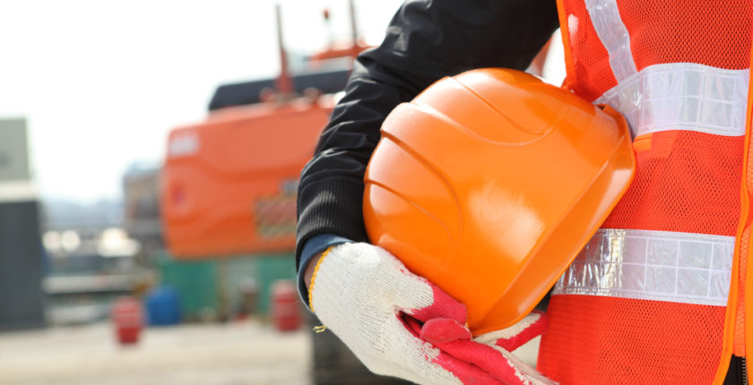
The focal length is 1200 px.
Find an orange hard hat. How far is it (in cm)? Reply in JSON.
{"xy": [495, 187], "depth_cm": 111.6}
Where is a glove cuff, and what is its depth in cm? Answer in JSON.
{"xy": [315, 278], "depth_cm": 115.0}
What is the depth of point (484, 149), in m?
1.120
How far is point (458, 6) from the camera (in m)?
1.168
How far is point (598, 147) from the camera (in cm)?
112.2
